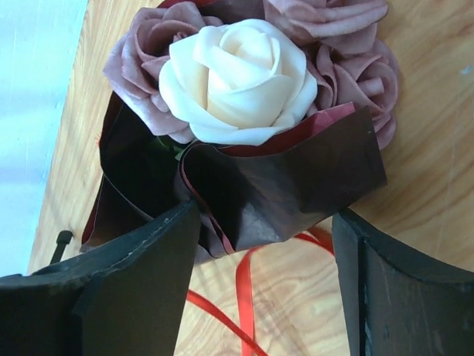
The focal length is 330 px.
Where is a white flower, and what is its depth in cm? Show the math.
Location: (239, 85)
Opposite edges: (174, 115), (300, 50)
Size in pixels = sqrt((300 - 174)^2 + (115 - 50)^2) = 142 px
True size ≈ 4.4 cm
Depth = focal length * true size / size in pixels = 330 * 4.4 / 142 = 10.2 cm
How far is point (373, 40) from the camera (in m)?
0.11
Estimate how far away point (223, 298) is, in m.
0.23
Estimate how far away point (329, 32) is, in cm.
10.2
